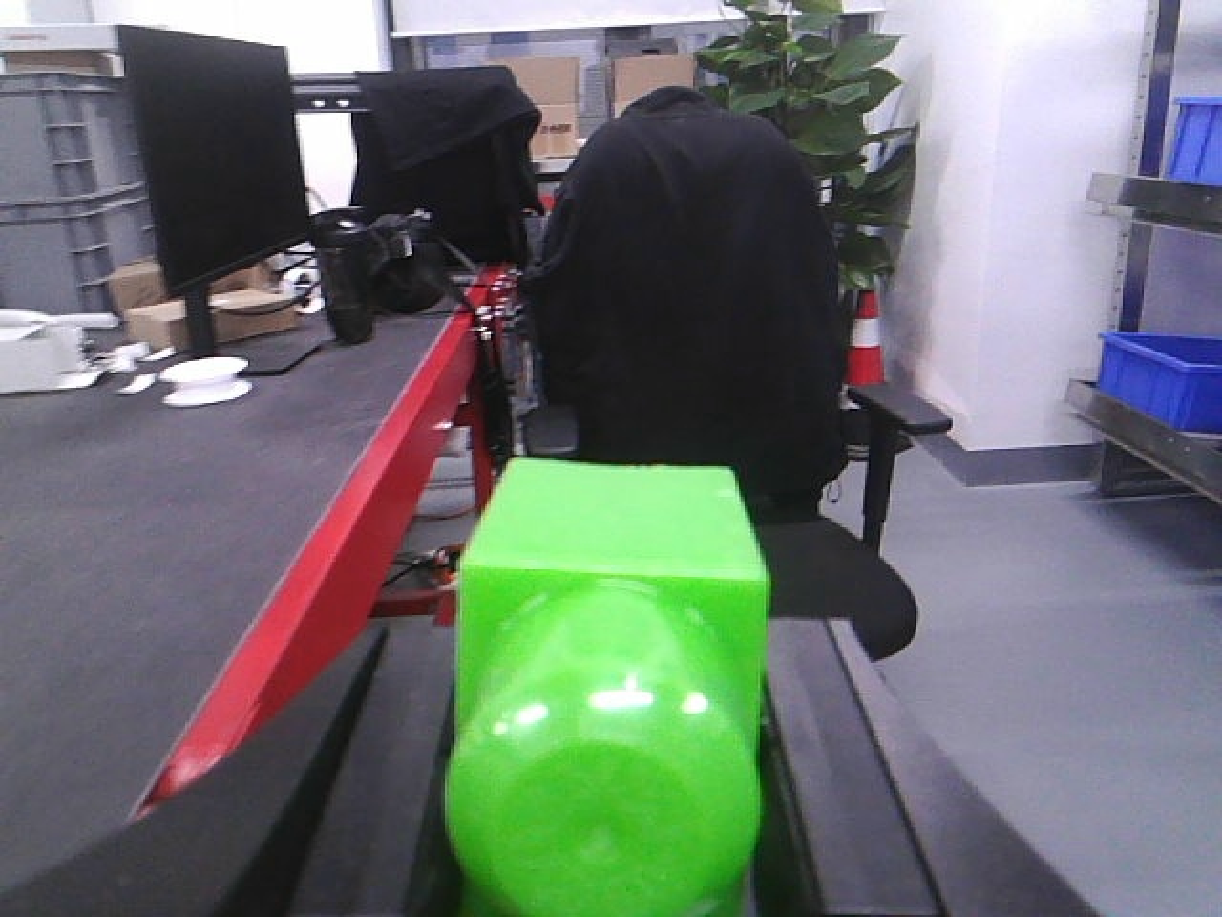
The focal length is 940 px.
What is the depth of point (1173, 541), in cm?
239.0
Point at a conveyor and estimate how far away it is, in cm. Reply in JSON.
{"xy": [153, 554], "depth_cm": 83.6}
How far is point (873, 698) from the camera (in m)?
0.097
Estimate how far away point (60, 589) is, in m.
0.786
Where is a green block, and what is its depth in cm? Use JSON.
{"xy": [611, 575], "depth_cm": 9.3}
